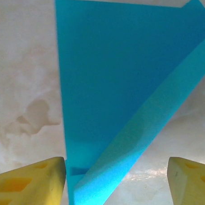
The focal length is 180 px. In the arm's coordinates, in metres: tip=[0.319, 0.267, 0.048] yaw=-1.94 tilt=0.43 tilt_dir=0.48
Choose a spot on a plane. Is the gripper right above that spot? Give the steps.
Plane: at (107, 79)
Where the gripper would land: (122, 156)
Gap right in the picture: about -0.017 m
Gap up in the picture: about 0.044 m
Picture right, in the arm's axes = (cos(yaw), sin(yaw)) = (cos(-1.94), sin(-1.94)) = (-0.361, -0.933)
Picture up, in the arm's axes = (-sin(yaw), cos(yaw)) = (0.933, -0.361)
Move = gap right * picture right + gap up * picture up = -0.017 * (-0.361, -0.933) + 0.044 * (0.933, -0.361) = (0.047, 0.000) m
Target = tip + move = (0.319, 0.267) + (0.047, 0.000) = (0.366, 0.267) m
Distance to move = sqrt(0.047^2 + 0.000^2) = 0.047 m
Lined up (within 0.02 m)? 0.047 >= 0.02, so no
